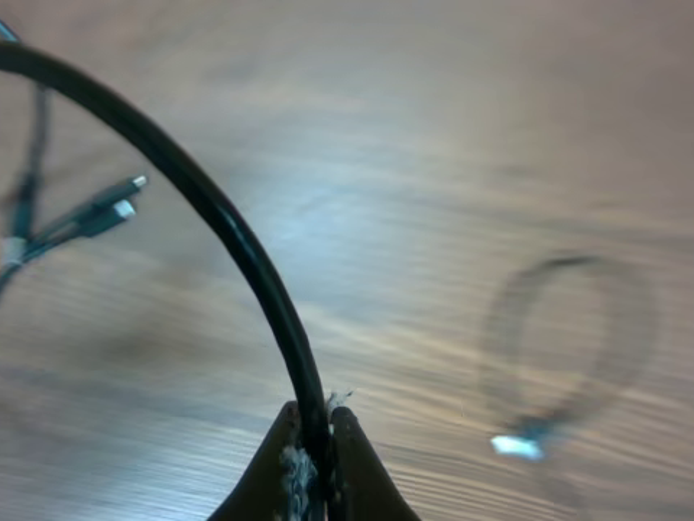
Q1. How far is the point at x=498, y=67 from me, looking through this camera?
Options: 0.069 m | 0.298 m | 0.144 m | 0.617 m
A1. 0.298 m

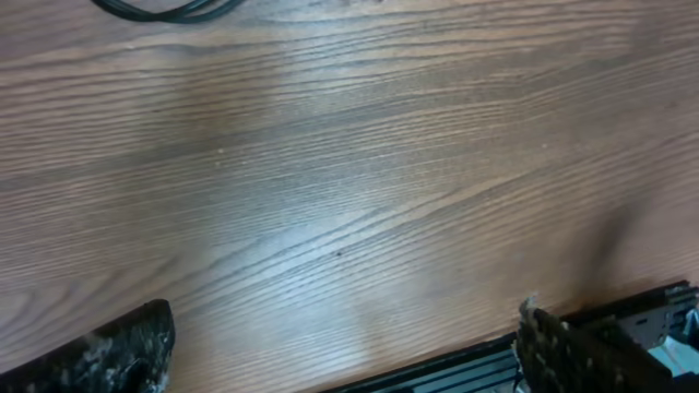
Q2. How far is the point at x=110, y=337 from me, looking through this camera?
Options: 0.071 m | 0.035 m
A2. 0.071 m

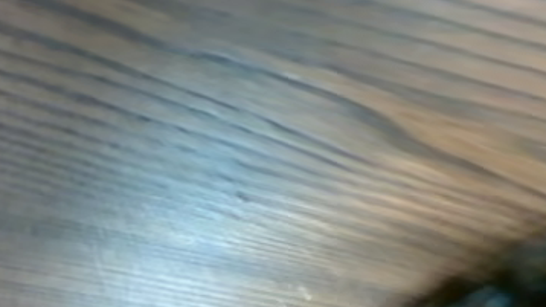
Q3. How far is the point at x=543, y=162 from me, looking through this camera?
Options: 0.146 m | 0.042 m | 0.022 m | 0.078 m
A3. 0.146 m

